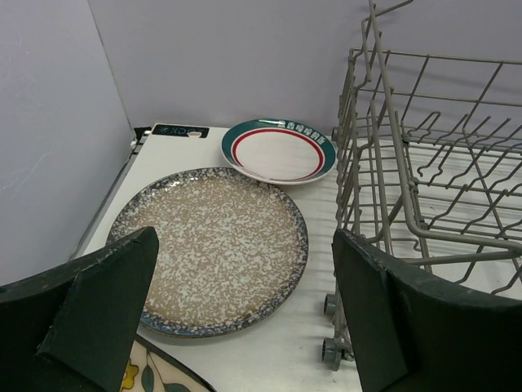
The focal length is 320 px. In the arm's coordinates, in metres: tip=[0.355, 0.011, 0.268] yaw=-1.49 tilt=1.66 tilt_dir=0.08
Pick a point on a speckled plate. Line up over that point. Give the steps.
Speckled plate: at (232, 256)
Where the gripper would land: (243, 387)
Gap right in the picture ≈ -0.020 m
Gap up in the picture ≈ 0.154 m
Picture right, in the arm's axes = (cos(yaw), sin(yaw)) = (cos(-1.49), sin(-1.49)) = (0.081, -0.997)
Picture up, in the arm's axes = (-sin(yaw), cos(yaw)) = (0.997, 0.081)
Move = gap right × picture right + gap up × picture up = -0.020 × (0.081, -0.997) + 0.154 × (0.997, 0.081) = (0.152, 0.032) m
Goal = tip + move = (0.355, 0.011) + (0.152, 0.032) = (0.507, 0.043) m
Distance to move = √(0.152² + 0.032²) = 0.155 m
Already lined up (within 0.02 m)? 0.155 ≥ 0.02, so no
